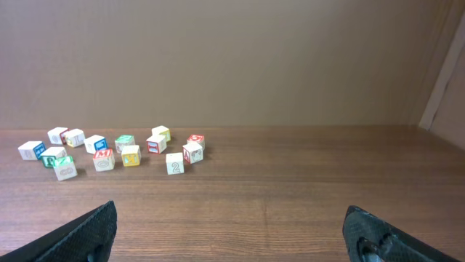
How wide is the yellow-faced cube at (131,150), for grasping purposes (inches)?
1.4
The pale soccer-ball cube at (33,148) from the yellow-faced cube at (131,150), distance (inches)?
8.1
